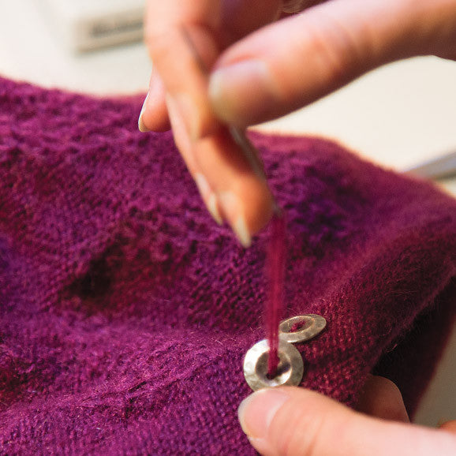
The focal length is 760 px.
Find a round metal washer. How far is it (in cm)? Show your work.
Pixel: (283, 368)
Opposite edges: (244, 368), (303, 364)
Apparent size = sqrt((303 - 244)^2 + (368 - 364)^2) = 59 px
Actual size ≈ 1.7 cm
Depth = focal length * actual size / apparent size = 760 * 1.7 / 59 = 21.9 cm
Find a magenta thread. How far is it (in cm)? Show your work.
Pixel: (274, 288)
Opposite edges: (271, 376), (279, 212)
Apparent size = sqrt((279 - 271)^2 + (376 - 212)^2) = 164 px
Actual size ≈ 4.1 cm
Depth = focal length * actual size / apparent size = 760 * 4.1 / 164 = 19.0 cm
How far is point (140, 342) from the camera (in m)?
0.245
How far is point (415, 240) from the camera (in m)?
0.248
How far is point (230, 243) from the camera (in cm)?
25.8
